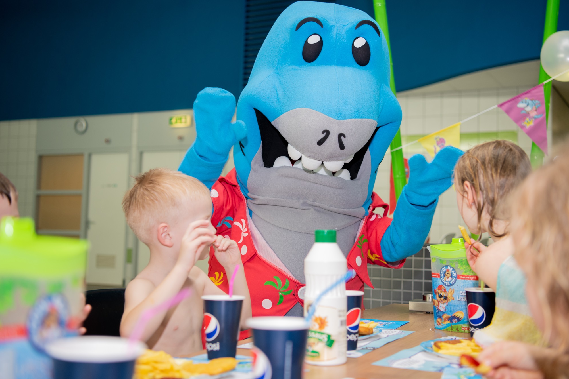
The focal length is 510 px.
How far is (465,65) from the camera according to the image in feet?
12.8

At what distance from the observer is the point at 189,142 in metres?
4.87

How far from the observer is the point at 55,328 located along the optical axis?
0.49 metres

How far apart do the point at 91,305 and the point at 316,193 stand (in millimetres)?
662

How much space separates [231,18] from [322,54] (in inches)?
143

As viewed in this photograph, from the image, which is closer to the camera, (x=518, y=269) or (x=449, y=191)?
(x=518, y=269)

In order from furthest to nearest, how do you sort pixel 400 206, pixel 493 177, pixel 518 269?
pixel 400 206 > pixel 493 177 > pixel 518 269

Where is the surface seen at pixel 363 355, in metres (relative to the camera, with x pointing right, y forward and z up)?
(0.14, 0.90, -0.30)

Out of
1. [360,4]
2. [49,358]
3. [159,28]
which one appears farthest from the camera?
[159,28]

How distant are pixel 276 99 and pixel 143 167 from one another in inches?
157

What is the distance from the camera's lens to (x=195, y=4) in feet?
16.4

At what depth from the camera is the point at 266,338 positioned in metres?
0.61

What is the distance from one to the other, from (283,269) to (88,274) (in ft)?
14.3

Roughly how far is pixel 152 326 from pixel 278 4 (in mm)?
4097

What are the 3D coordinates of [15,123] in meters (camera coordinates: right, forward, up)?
(-3.04, 5.76, 0.75)

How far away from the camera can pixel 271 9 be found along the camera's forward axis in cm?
460

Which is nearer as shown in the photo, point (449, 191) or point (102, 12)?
point (449, 191)

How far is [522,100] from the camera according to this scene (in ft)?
8.03

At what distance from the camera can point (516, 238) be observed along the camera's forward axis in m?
0.63

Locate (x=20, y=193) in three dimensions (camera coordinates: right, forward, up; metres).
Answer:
(-2.91, 5.63, -0.04)

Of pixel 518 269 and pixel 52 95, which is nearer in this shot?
pixel 518 269

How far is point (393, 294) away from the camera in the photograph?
186cm

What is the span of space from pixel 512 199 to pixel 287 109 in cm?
81
